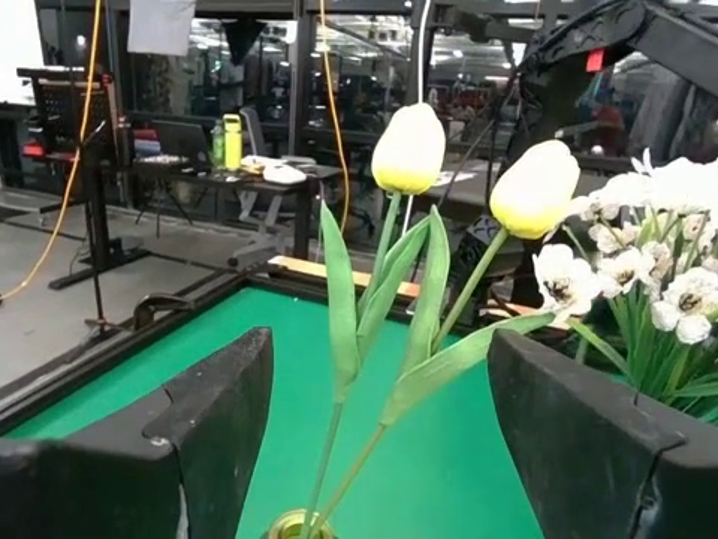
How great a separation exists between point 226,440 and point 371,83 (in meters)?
3.49

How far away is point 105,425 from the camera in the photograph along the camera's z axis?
0.211 feet

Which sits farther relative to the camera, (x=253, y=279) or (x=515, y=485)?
(x=253, y=279)

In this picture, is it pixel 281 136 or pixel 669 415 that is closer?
pixel 669 415

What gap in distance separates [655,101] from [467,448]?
10.603 feet

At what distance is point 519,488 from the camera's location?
0.44m

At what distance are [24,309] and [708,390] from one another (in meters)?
2.76

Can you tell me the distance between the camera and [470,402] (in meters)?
0.56

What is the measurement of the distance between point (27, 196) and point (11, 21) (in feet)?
4.29

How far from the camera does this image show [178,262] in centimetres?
295.5

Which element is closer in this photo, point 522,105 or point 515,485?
point 515,485

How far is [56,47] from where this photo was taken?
321.1cm

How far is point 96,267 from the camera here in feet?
8.17

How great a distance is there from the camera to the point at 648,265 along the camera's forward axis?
0.878 feet

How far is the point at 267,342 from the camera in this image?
102mm

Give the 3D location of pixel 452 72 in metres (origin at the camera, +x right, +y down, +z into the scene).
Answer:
(0.572, -1.217, 3.034)

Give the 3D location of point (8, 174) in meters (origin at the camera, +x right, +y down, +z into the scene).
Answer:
(-2.927, -0.792, 3.845)

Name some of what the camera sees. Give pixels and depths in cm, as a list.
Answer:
- buds (410,147): 24.2 cm
